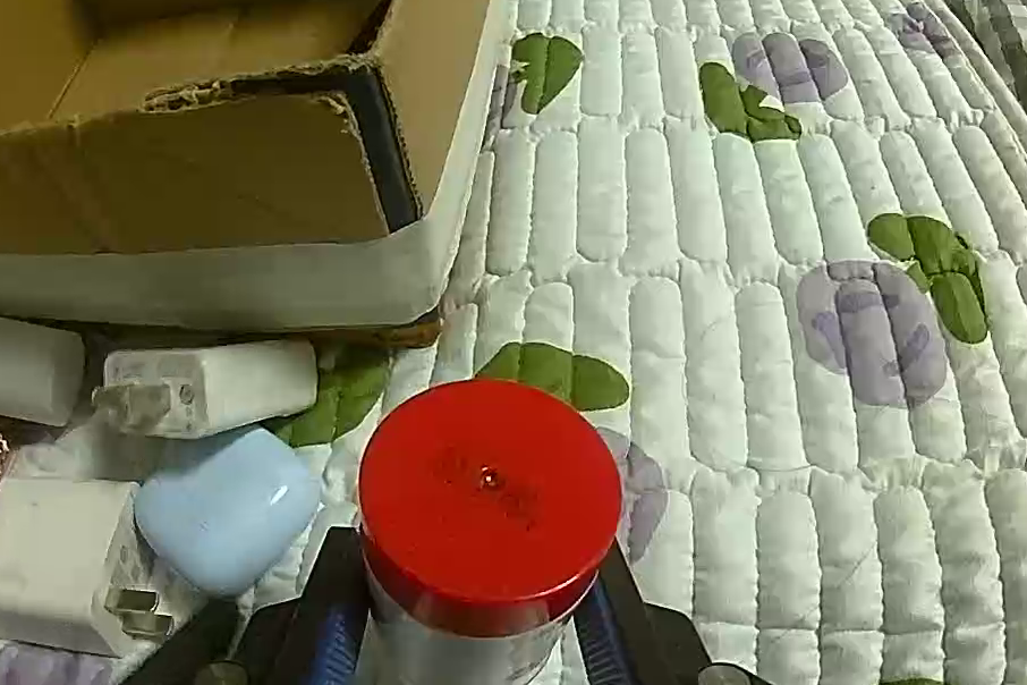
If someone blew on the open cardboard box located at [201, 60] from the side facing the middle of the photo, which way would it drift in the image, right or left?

left

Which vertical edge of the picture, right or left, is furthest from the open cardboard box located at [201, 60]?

right

